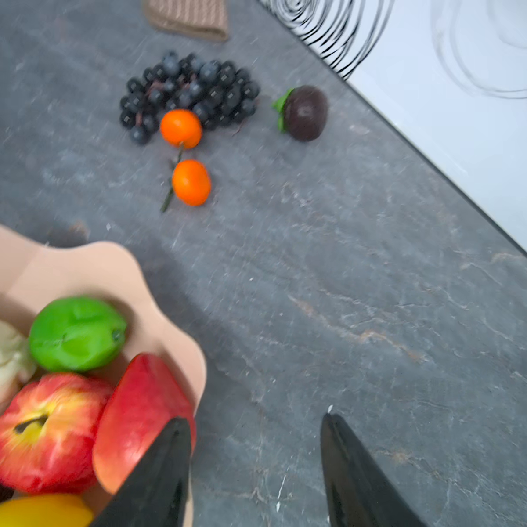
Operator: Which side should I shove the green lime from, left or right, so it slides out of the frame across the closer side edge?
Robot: right
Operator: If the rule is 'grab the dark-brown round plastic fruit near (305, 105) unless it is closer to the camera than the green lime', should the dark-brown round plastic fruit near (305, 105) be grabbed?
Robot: yes
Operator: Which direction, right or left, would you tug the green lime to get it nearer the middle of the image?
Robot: right
